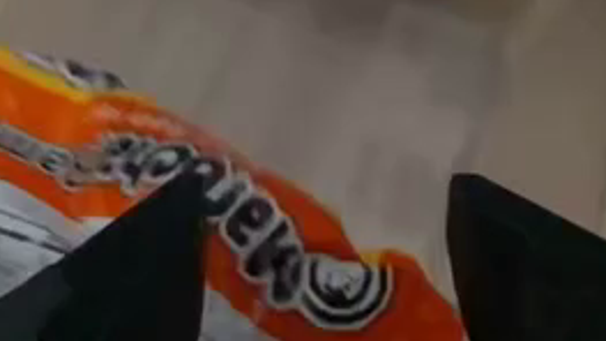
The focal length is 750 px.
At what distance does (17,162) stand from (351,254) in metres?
0.062

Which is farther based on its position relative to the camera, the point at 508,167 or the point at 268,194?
the point at 508,167

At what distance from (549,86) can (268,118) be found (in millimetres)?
110

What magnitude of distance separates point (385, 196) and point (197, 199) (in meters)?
0.180

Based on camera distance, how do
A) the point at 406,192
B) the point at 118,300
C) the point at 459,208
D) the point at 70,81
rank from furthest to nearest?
1. the point at 406,192
2. the point at 70,81
3. the point at 459,208
4. the point at 118,300

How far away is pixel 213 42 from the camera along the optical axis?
290 millimetres

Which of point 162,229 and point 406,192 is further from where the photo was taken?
point 406,192

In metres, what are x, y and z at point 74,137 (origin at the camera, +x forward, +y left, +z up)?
(0.132, 0.041, 0.006)

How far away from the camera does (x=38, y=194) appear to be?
0.126m

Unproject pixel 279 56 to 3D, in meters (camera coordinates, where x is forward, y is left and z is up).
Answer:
(0.289, 0.009, 0.045)

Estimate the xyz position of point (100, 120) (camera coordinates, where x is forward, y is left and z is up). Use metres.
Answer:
(0.133, 0.037, 0.009)

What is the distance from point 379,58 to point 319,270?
0.631 ft

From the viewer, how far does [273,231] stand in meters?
0.111

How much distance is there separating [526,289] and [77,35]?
0.242m

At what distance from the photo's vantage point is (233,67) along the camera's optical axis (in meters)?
0.287

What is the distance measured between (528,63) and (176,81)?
13.8cm

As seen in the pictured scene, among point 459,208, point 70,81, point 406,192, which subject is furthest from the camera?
point 406,192

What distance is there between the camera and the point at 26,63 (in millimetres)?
148

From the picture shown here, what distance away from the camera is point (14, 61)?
5.78 inches

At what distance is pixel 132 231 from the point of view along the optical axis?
8.5 centimetres

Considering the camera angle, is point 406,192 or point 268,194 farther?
point 406,192

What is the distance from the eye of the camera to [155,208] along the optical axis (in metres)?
0.091

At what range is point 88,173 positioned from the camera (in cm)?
12.6
